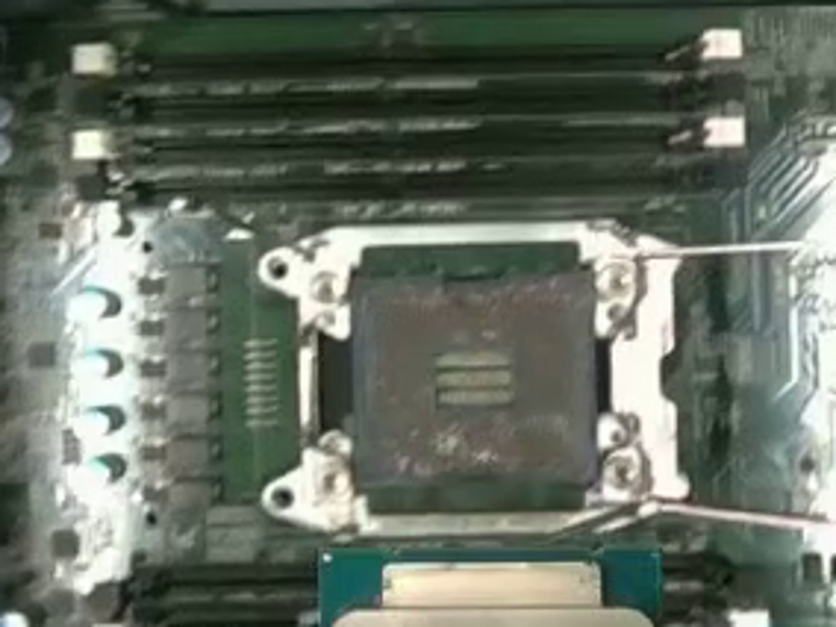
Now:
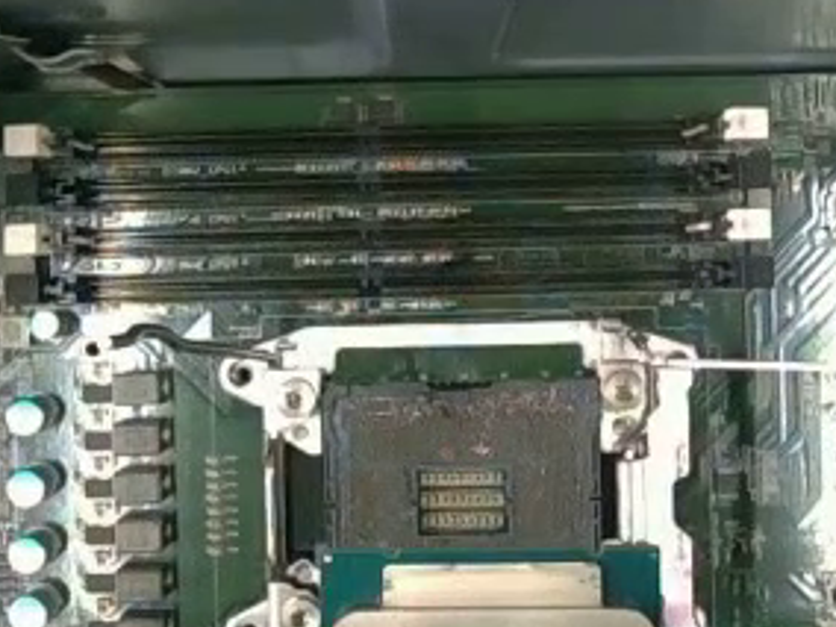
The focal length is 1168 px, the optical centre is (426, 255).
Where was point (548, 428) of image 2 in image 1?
[549, 315]
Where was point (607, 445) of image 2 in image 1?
[601, 330]
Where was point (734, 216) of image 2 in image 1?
[711, 125]
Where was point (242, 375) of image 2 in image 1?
[280, 269]
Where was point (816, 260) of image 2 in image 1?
[786, 168]
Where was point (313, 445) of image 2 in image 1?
[342, 331]
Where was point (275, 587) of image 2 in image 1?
[309, 454]
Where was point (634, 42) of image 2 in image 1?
out of view
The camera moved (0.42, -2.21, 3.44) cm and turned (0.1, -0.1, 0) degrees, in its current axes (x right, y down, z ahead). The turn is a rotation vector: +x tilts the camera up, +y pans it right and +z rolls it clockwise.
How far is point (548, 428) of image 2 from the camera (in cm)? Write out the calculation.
Match in image 1: (549, 315)
Lens distortion: small
Without the rotation = (549, 315) rotated by (-0.1, 0.1, 0) degrees = (551, 317)
Disparity in y = 317 - 428 = -111 px
Pixels from centre = 317 - 255 = 62 px
Depth = (focal length * move down - pixels from centre * move ahead) / disparity = (1168 * (-2.21) - 62 * 3.44) / (-111) = (-2581.28 - 213.28) / (-111) = -2794.56 / (-111) = 25.2 cm
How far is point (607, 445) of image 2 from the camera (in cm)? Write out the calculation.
Match in image 1: (601, 330)
Lens distortion: small
Without the rotation = (601, 330) rotated by (-0.1, 0.1, 0) degrees = (603, 332)
Disparity in y = 332 - 445 = -113 px
Pixels from centre = 332 - 255 = 77 px
Depth = (focal length * move down - pixels from centre * move ahead) / disparity = (1168 * (-2.21) - 77 * 3.44) / (-113) = (-2581.28 - 264.88) / (-113) = -2846.16 / (-113) = 25.2 cm
